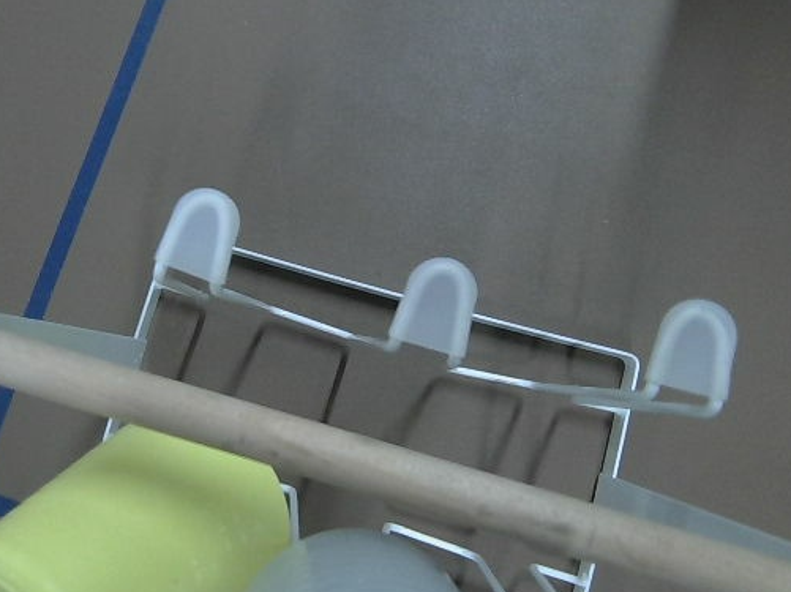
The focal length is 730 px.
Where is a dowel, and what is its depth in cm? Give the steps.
Position in the image: (442, 488)
Opposite edges: (383, 498), (398, 446)
Apparent span = √((398 - 383)² + (498 - 446)²) = 54 px
Physical span ≈ 1.3 cm
Depth = focal length × physical span / apparent span = 730 × 1.3 / 54 = 17.6 cm
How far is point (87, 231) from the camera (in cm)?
36.7
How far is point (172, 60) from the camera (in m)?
0.376
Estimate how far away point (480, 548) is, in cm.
33.6
